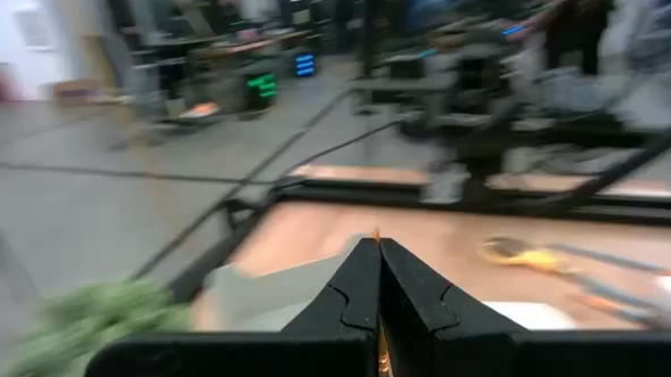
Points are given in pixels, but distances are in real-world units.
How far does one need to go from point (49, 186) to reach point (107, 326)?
11.452ft

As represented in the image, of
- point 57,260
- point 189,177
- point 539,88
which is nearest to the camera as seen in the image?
point 539,88

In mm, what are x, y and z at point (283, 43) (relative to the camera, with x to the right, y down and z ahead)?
(-775, -2147, 5455)

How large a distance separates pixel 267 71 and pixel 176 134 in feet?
4.857

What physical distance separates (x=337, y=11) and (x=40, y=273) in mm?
4832

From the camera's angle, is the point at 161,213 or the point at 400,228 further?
the point at 161,213

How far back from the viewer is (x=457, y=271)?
50.4 cm

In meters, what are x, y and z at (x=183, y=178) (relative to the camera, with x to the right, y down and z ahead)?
(-1.241, -0.084, 3.032)

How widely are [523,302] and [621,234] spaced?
0.810 feet

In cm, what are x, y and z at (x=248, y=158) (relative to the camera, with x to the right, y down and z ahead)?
(-77.8, -26.7, 333.2)

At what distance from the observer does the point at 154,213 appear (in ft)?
8.264

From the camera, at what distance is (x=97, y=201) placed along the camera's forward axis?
8.962ft

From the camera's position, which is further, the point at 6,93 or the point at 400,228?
the point at 6,93

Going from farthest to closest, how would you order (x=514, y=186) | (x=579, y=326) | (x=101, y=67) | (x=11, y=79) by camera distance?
1. (x=11, y=79)
2. (x=101, y=67)
3. (x=514, y=186)
4. (x=579, y=326)

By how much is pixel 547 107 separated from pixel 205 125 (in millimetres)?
4061

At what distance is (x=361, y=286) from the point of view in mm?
75

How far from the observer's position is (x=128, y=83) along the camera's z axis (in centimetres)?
360.8

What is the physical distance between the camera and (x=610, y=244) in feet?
1.752

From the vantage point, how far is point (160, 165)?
130.84 inches

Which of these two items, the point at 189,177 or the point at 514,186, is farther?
the point at 189,177

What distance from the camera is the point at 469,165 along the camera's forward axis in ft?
2.085

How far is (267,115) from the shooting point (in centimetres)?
459.7

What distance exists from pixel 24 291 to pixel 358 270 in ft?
7.825
